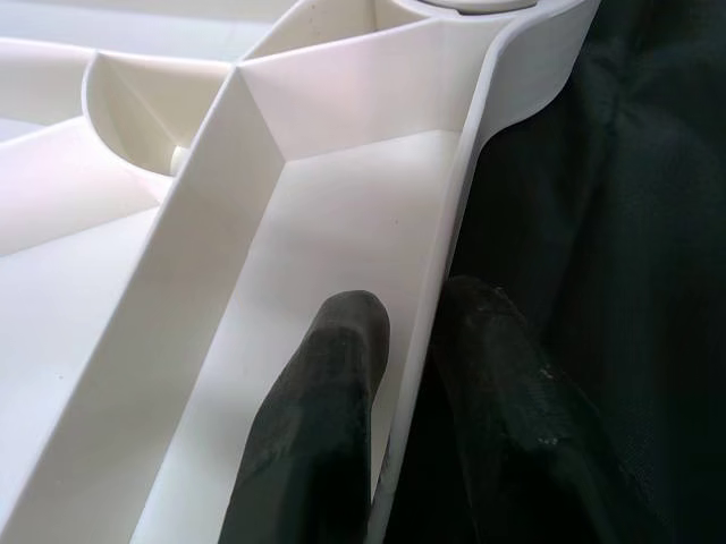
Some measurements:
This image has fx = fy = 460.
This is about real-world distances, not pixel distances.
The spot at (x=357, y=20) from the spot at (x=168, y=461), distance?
Around 13.6 centimetres, point to point.
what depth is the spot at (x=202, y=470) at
It's about 11.2 centimetres away.
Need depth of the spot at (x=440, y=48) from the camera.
11.6 centimetres.
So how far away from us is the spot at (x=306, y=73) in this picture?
Roughly 12.7 centimetres.
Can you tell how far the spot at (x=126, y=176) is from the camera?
Roughly 14.0 centimetres.
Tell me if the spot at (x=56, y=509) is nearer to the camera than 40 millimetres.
No
